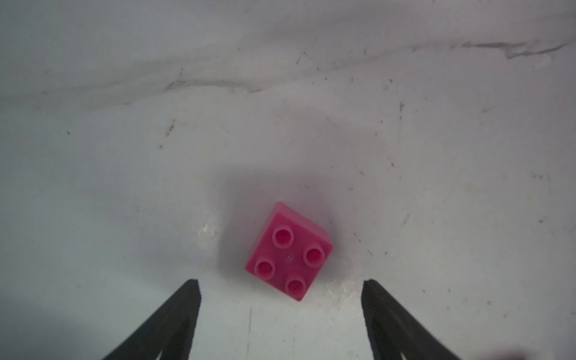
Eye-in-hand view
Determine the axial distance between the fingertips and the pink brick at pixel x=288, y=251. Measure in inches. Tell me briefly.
I'd say 0.2 inches.
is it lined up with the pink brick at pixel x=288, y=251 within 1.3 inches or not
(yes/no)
yes
